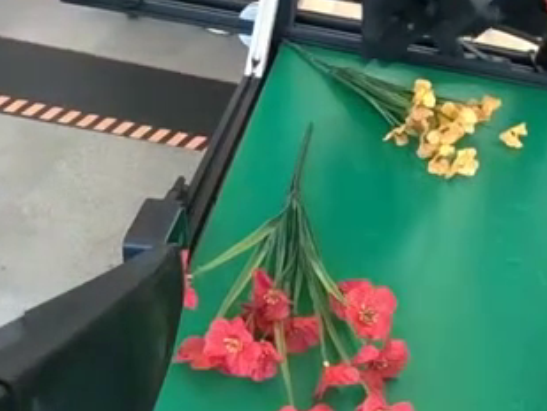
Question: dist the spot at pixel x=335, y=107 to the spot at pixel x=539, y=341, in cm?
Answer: 32.6 centimeters

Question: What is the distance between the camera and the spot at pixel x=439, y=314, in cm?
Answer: 40.8 centimeters

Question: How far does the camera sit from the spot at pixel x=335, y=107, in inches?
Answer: 24.5 inches

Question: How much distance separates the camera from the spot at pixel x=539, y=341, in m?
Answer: 0.397 meters

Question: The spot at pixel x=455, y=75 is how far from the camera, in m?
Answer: 0.715 meters

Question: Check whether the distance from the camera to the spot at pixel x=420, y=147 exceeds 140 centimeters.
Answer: no

